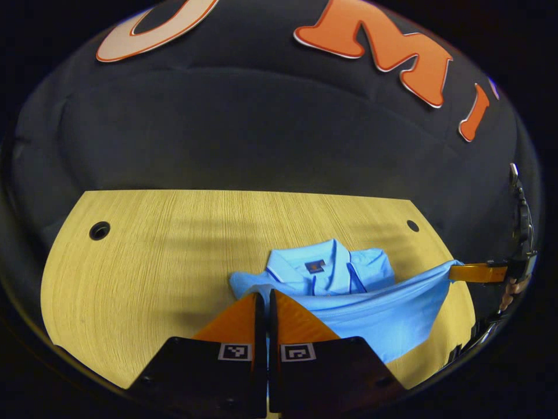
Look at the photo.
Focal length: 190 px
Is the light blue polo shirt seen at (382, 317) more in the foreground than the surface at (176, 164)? yes
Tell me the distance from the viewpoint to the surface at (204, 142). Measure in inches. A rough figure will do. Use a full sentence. Looking through the camera, the surface at (204, 142) is about 12 in away.
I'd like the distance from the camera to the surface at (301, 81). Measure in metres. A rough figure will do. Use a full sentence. The surface at (301, 81) lies at roughly 0.23 m from the camera.
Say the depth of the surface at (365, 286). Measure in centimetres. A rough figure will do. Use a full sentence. From where the picture was taken, the surface at (365, 286) is about 29 cm away.
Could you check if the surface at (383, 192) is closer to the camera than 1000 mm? yes
